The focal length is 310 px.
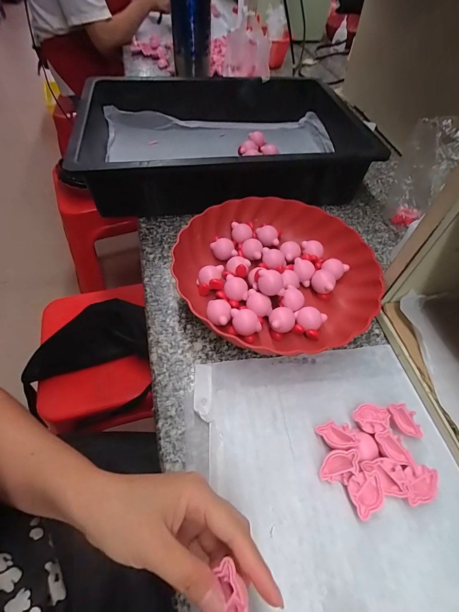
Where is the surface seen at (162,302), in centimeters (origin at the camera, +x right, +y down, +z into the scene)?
(-8.3, -0.4, 38.2)

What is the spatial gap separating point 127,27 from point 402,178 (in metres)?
1.157

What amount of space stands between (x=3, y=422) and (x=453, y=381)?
42.1cm

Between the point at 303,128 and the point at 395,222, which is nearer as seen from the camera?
the point at 395,222

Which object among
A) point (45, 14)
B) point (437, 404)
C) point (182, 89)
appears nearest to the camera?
point (437, 404)

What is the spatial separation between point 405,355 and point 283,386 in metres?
0.144

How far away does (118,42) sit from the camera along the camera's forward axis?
3.287ft

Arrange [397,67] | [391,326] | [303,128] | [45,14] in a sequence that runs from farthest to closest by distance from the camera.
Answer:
[45,14] > [397,67] > [303,128] > [391,326]

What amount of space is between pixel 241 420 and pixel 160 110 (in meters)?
0.631

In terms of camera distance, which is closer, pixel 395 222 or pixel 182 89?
pixel 395 222

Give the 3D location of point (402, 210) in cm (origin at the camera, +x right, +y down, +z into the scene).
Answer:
(26.6, -14.7, 47.4)

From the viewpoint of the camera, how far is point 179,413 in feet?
0.991

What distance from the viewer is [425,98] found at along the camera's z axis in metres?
0.868

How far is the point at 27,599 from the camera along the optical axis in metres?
0.208

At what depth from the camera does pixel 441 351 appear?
1.105 ft

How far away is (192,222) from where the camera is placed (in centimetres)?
40.6

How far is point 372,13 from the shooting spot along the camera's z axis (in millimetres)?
702

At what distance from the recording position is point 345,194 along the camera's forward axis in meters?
0.505

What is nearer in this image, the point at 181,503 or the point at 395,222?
the point at 181,503

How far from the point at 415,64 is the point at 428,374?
35.35 inches

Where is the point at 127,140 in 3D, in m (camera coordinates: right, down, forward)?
(-0.204, -0.332, 0.618)

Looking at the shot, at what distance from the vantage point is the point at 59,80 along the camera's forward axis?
1.220m

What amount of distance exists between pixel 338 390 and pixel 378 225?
0.309m
